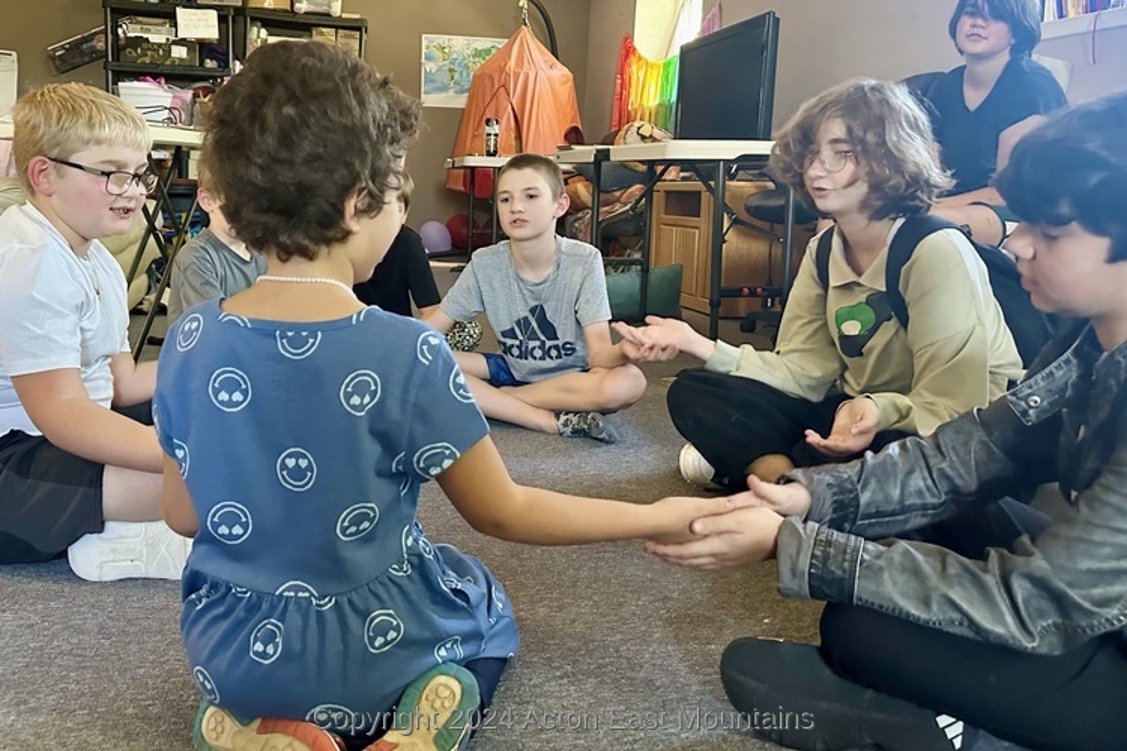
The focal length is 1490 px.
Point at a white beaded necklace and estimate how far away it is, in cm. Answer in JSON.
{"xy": [307, 281], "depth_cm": 166.3}
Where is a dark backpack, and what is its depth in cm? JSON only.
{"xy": [995, 269], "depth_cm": 265.8}
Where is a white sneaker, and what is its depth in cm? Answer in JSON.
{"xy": [129, 551], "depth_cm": 223.5}
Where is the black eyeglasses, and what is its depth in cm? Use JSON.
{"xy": [116, 177], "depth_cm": 234.6}
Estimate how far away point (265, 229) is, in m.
1.647
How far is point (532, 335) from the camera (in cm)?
323.4
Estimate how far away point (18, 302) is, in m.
2.172
